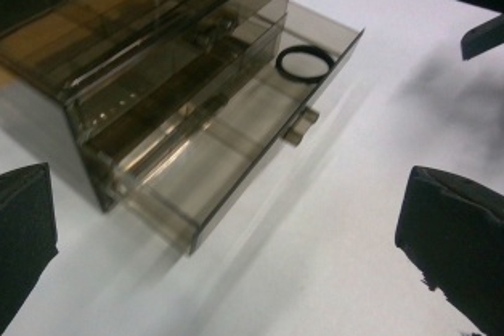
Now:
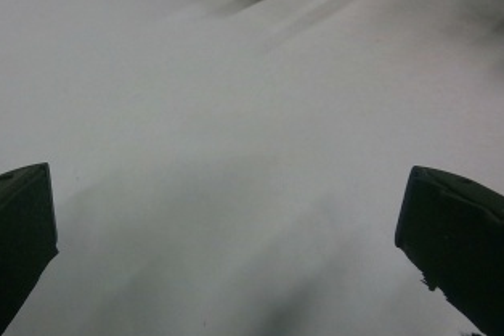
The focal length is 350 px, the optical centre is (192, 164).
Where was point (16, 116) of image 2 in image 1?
out of view
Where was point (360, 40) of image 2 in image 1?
[285, 290]
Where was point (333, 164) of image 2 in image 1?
out of view
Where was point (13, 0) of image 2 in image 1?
out of view
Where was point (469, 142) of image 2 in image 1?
out of view
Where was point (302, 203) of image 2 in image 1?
out of view
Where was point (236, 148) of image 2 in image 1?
out of view
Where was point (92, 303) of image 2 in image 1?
out of view
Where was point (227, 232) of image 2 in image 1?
out of view
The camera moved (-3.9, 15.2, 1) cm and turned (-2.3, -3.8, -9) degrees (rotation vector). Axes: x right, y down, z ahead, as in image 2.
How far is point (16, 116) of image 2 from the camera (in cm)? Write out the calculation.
In image 1: out of view, so can't triangulate
Estimated depth ≈ 16.4 cm
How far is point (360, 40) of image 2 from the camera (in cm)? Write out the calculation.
In image 1: (285, 290)
Lens distortion: small
Without the rotation = (285, 290) rotated by (2.3, 3.8, 9) degrees = (289, 291)
Parallax in y = 291 - 40 = 251 px
Pixels from centre = 291 - 164 = 127 px
Depth = (focal length × move down - pixels from centre × move ahead) / parallax = (350 × 15.2 - 127 × 1) / 251 = (5320 - 127) / 251 = 5193 / 251 = 20.7 cm
